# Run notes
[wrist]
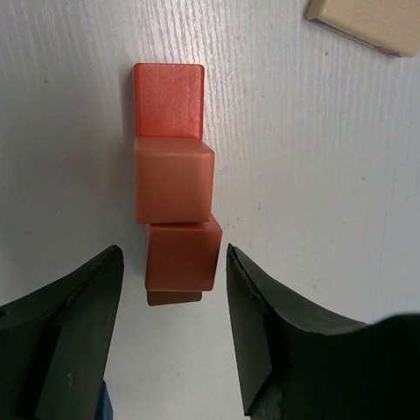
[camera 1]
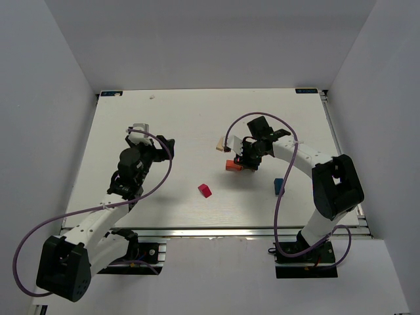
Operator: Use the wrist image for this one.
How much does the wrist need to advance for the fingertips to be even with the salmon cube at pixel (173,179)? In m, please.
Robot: 0.011 metres.
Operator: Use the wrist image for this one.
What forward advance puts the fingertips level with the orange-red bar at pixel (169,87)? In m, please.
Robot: 0.052 metres.
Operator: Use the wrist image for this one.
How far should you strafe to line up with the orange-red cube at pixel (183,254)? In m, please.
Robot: That's 0.004 metres to the right.
